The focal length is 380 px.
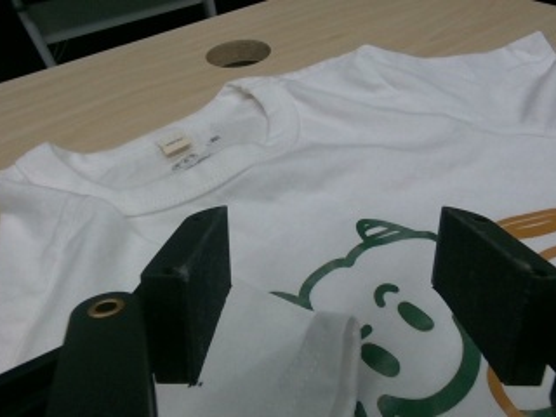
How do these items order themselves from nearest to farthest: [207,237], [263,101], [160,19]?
[207,237]
[263,101]
[160,19]

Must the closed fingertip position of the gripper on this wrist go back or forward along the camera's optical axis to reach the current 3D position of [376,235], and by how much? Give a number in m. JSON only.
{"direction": "forward", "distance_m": 0.039}

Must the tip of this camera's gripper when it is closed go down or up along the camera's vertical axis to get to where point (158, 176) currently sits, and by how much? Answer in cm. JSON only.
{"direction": "up", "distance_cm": 2.3}

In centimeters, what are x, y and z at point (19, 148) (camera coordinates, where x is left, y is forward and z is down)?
(14.7, 22.4, -3.4)

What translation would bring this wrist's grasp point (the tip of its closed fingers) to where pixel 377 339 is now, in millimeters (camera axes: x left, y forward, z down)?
(-16, 9, 36)

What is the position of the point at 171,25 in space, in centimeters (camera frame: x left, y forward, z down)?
(59.3, 213.7, -102.4)

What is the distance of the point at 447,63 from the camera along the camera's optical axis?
24.2cm

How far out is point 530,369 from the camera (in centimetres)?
6.6

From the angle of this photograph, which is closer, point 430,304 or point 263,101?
point 430,304

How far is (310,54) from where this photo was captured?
27.8cm

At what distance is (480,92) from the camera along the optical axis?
21.2 centimetres

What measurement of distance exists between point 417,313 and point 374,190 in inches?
2.39

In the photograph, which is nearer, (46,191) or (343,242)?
(343,242)

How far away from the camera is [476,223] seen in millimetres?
83

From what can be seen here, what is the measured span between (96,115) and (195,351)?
0.215 meters

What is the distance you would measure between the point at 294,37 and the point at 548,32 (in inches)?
7.67

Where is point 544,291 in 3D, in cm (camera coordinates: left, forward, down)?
(-4.6, 6.2, 1.4)

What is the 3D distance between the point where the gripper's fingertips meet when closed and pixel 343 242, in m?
0.040

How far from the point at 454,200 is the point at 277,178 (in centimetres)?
7.9

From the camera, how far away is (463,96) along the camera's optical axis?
0.694 feet

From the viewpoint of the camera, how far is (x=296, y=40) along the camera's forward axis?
29.9 centimetres

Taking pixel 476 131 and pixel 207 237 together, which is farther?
pixel 476 131

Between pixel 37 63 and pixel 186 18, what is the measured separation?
0.798 m

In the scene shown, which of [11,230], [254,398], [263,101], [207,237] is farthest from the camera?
[263,101]

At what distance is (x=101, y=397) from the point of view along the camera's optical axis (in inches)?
1.84

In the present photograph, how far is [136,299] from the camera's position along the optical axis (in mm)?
67

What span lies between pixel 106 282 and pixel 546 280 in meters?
0.141
